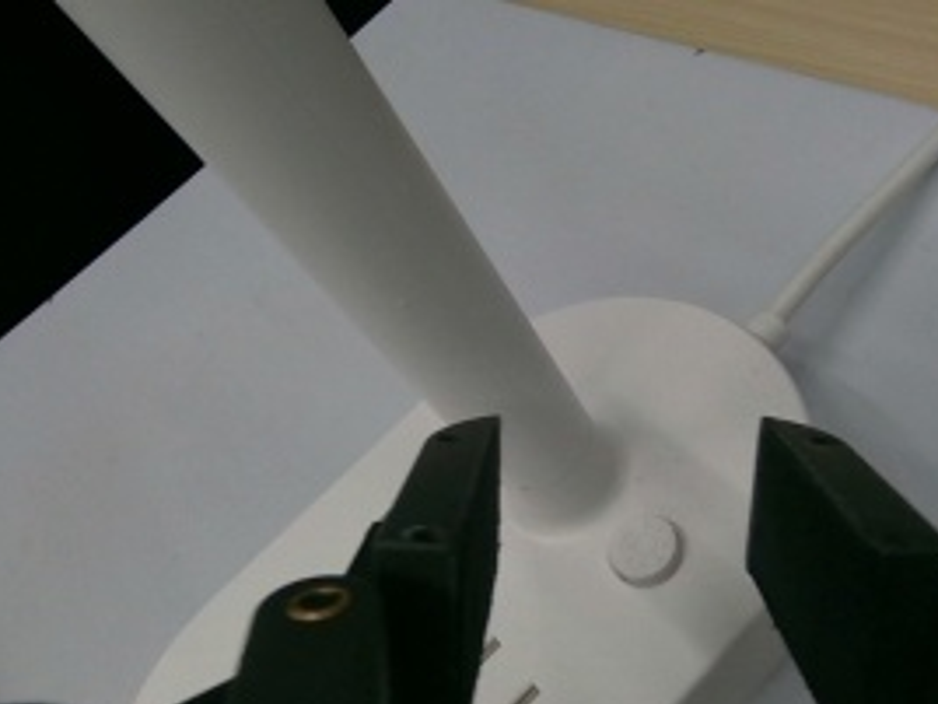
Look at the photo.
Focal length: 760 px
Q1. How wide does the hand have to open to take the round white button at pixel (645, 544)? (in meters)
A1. 0.014 m.

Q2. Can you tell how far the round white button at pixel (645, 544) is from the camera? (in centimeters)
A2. 14.4 cm.

